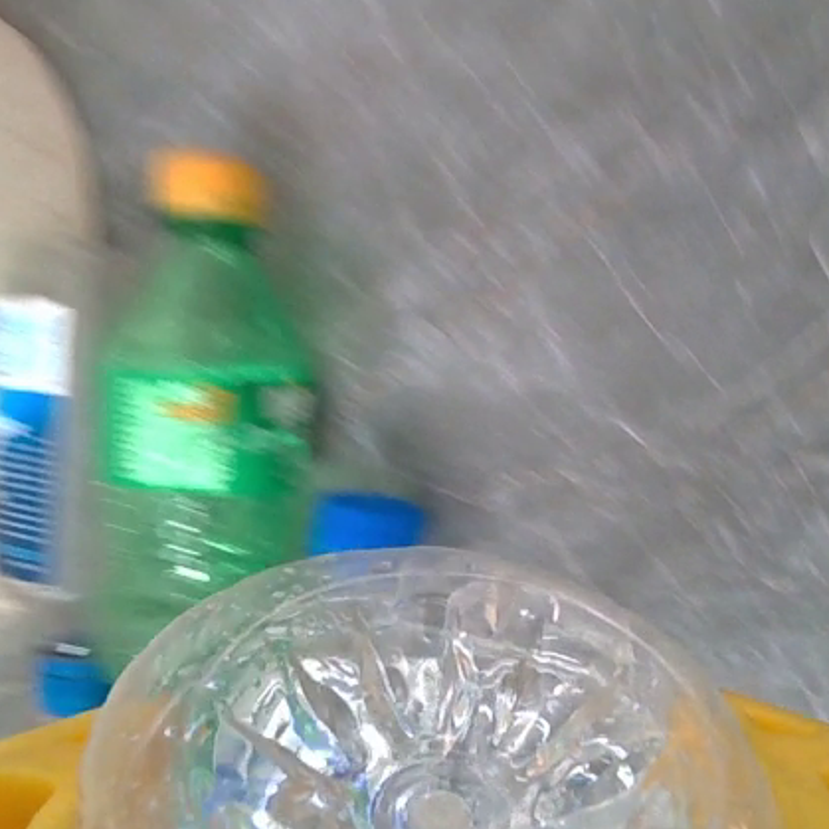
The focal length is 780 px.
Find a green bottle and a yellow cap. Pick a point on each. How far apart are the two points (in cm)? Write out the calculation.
Green bottle: at (206, 370), depth ≈ 20.8 cm
Yellow cap: at (196, 183), depth ≈ 21.6 cm
Gap in the image plane ≈ 5.4 cm
Depth gap = 21.6 - 20.8 = 0.8 cm
Distance = sqrt(gap in the image plane^2 + depth gap^2) = sqrt(5.4^2 + 0.8^2) = 5.5 cm
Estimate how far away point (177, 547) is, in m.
0.220
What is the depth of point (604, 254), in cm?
20.2
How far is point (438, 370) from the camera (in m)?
0.230
